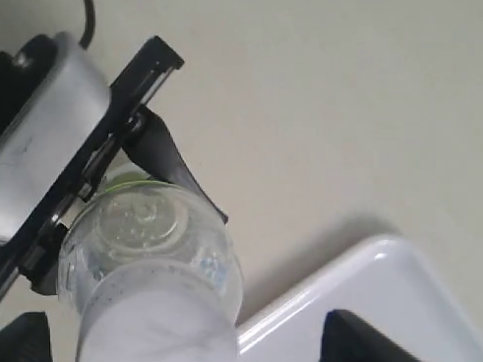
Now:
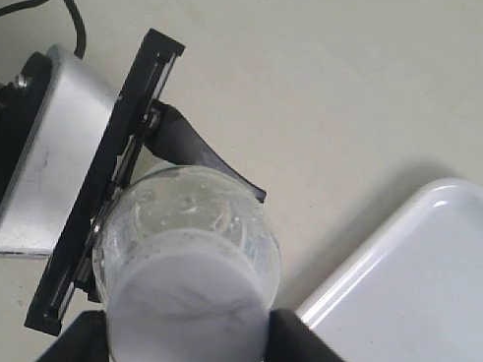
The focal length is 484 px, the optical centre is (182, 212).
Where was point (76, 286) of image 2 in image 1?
[20, 273]
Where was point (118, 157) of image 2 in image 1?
[93, 152]
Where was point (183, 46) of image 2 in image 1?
[182, 61]
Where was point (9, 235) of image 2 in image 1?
out of view
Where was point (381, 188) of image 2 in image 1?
[329, 231]
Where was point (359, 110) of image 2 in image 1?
[324, 154]
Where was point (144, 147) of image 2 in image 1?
[121, 149]
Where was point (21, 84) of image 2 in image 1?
[20, 62]
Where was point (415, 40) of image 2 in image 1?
[387, 101]
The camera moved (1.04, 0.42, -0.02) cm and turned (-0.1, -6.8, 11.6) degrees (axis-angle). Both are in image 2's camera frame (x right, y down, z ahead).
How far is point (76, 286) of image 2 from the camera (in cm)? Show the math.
Match in image 1: (20, 273)
Lens distortion: small
Corrected for the turn = (20, 273) rotated by (0.1, 6.8, -11.6) degrees = (96, 295)
Shift in x = 96 − 76 = 20 px
Pixels from centre = 96 − 182 = -86 px
Depth = (focal length × move right − pixels from centre × move ahead) ÷ shift = (484 × 1.04 − (-86) × (-0.02)) ÷ 20 = (503.36 − 1.72) ÷ 20 = 501.64 ÷ 20 = 25.1 cm
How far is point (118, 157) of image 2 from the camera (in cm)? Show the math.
Match in image 1: (93, 152)
Lens distortion: small
Corrected for the turn = (93, 152) rotated by (0.1, 6.8, -11.6) degrees = (141, 165)
Shift in x = 141 − 118 = 23 px
Pixels from centre = 141 − 182 = -41 px
Depth = (focal length × move right − pixels from centre × move ahead) ÷ shift = (484 × 1.04 − (-41) × (-0.02)) ÷ 23 = (503.36 − 0.82) ÷ 23 = 502.54 ÷ 23 = 21.8 cm
